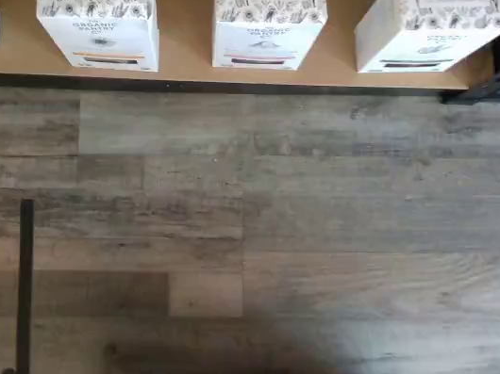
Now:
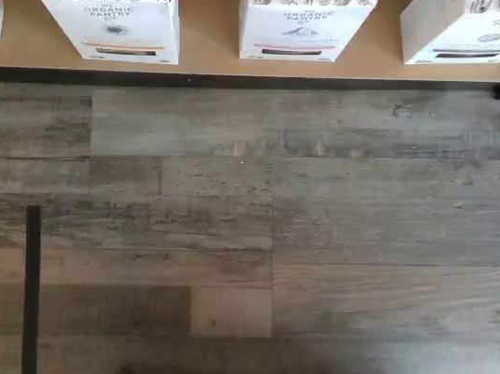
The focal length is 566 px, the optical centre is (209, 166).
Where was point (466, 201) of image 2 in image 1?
[415, 194]
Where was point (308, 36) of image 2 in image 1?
[271, 48]
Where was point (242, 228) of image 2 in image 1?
[216, 219]
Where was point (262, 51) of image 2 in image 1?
[232, 60]
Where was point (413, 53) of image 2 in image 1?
[365, 63]
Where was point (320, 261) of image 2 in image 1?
[285, 248]
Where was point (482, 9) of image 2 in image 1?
[416, 27]
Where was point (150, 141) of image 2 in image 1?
[133, 141]
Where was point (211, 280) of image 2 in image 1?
[188, 266]
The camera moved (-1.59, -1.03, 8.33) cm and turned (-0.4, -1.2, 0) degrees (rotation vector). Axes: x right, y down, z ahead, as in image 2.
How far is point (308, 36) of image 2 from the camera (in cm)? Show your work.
Same point in image 1: (271, 48)
Lens distortion: small
Without the rotation = (271, 48) rotated by (0.4, 1.2, 0) degrees = (283, 44)
Shift in x = 283 - 308 = -25 px
Pixels from centre = 283 - 209 = 74 px
Depth = (focal length · move right - pixels from centre · move ahead) / shift = (566 · (-1.59) - 74 · 8.33) / (-25) = (-899.94 - 616.42) / (-25) = -1516.36 / (-25) = 60.7 cm
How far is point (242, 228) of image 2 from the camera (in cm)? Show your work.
Same point in image 1: (216, 219)
Lens distortion: small
Without the rotation = (216, 219) rotated by (0.4, 1.2, 0) degrees = (228, 215)
Shift in x = 228 - 242 = -14 px
Pixels from centre = 228 - 209 = 19 px
Depth = (focal length · move right - pixels from centre · move ahead) / shift = (566 · (-1.59) - 19 · 8.33) / (-14) = (-899.94 - 158.27) / (-14) = -1058.21 / (-14) = 75.6 cm
